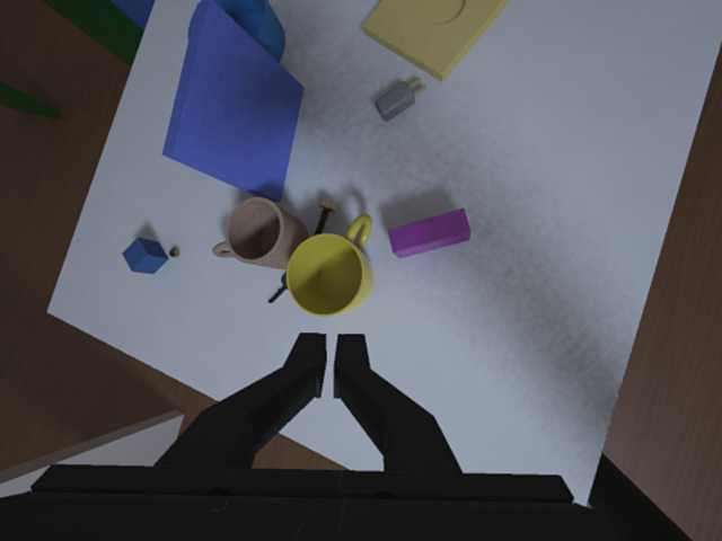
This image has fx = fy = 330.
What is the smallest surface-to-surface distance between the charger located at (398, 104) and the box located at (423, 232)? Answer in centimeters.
14.7 centimeters

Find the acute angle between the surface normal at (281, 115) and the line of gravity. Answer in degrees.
75 degrees

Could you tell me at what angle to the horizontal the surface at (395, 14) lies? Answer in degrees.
0 degrees

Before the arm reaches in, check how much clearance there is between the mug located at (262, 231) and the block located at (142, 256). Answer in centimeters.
11.7 centimeters

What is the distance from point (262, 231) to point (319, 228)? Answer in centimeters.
8.9 centimeters

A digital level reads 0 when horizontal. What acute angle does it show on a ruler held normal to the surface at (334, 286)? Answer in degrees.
90 degrees

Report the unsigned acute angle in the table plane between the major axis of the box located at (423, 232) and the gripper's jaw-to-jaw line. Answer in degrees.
14 degrees

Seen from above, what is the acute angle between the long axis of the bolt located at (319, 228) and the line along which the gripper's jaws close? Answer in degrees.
71 degrees

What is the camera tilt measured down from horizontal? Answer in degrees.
72 degrees

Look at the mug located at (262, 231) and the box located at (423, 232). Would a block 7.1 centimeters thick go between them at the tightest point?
Yes

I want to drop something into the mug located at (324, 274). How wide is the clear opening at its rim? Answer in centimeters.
8.2 centimeters

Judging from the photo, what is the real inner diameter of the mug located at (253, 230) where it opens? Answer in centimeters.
6.8 centimeters

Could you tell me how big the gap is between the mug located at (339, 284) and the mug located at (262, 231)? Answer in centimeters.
2.2 centimeters

